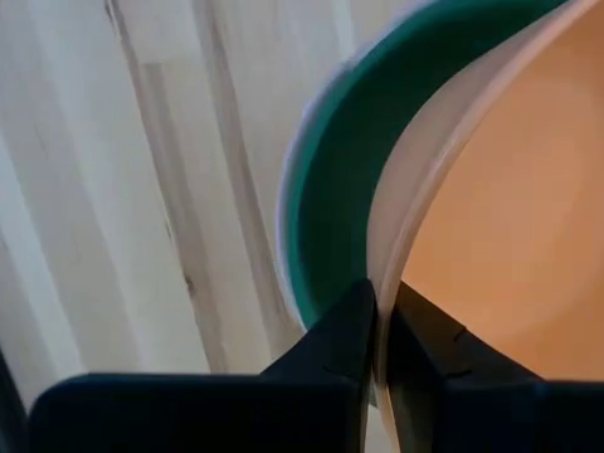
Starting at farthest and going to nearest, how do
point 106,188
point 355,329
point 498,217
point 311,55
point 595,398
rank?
point 106,188
point 311,55
point 498,217
point 355,329
point 595,398

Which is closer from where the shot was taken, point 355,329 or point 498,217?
point 355,329

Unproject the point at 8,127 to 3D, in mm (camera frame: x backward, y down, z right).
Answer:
(-257, -59, -175)

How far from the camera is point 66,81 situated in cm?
24.9

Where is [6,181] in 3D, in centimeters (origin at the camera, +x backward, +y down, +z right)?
(-26.4, -2.7, -18.1)

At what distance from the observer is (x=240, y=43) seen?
0.236m

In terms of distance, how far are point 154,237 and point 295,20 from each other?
0.510 ft

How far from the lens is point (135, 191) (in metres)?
0.259

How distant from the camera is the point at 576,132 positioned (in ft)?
0.424

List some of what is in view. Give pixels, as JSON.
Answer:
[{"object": "green bowl", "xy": [331, 203]}]

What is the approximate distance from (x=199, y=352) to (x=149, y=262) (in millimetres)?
70

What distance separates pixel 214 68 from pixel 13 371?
25.0 centimetres

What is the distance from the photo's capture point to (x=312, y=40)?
23.2 centimetres

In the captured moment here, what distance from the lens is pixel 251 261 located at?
263 millimetres

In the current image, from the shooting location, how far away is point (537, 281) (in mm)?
144

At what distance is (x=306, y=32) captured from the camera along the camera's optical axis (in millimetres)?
231

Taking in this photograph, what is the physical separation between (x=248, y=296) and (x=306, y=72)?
0.470 ft
